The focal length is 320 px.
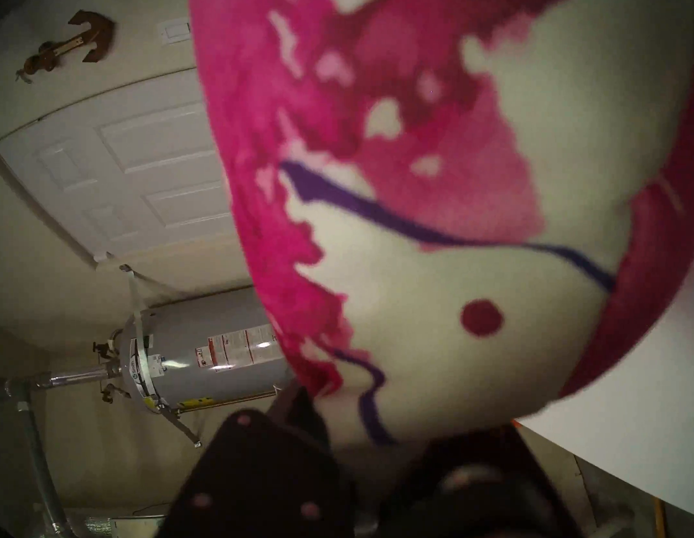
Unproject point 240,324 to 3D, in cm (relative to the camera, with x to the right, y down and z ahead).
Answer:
(-55.7, 28.6, 163.6)

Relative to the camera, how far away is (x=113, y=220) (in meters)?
1.308

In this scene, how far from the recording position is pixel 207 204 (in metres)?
1.376

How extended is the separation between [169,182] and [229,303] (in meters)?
0.763

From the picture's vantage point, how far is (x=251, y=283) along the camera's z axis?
1.925 metres

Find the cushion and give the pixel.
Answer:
[471,180]

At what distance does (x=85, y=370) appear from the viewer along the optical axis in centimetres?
168.7

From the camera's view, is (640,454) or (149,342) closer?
(640,454)

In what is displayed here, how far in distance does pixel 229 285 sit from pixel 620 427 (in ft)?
6.342

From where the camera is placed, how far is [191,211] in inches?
54.59

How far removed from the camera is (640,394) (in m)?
0.147

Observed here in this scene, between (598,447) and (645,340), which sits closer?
(645,340)

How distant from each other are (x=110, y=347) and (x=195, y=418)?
68.2cm

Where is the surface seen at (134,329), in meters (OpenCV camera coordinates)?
(-1.146, 0.319, 1.622)

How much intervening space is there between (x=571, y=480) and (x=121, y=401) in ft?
8.635

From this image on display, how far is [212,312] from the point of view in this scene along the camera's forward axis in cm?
171.3

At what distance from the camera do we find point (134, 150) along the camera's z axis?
106.7cm

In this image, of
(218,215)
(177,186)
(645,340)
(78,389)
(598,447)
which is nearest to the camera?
(645,340)
